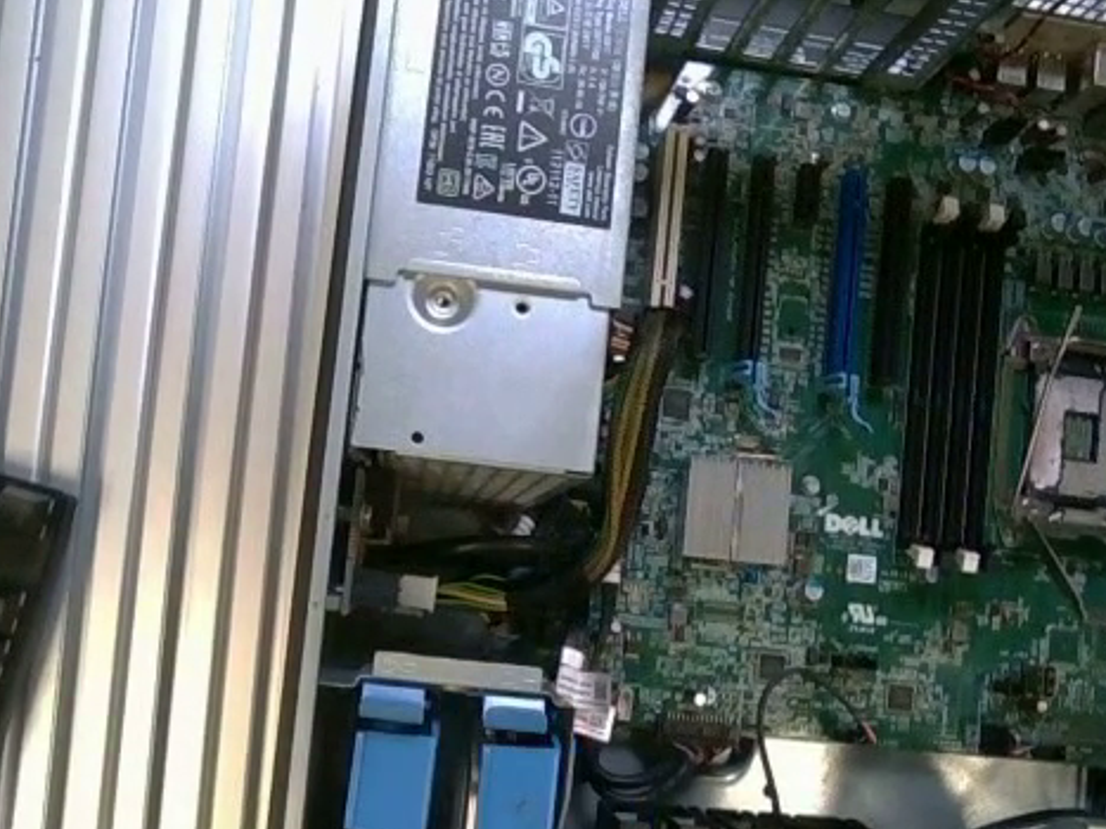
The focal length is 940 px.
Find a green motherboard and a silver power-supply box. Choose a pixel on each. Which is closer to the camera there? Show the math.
Green motherboard: at (1069, 645), depth ≈ 40.0 cm
Silver power-supply box: at (510, 129), depth ≈ 23.6 cm
Comparison: 23.6 < 40.0
Closer to the camera: silver power-supply box
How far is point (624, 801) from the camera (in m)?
0.337
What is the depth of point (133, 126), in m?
0.392
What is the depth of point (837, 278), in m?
0.389
